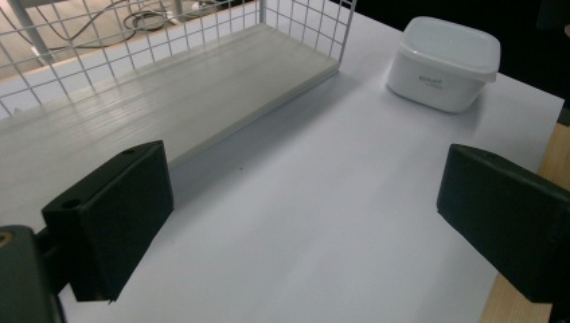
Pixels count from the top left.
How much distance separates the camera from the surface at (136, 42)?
397 millimetres
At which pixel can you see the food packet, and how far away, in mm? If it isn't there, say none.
none
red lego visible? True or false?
false
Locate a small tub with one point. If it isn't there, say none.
(445, 63)
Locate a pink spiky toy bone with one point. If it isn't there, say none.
none
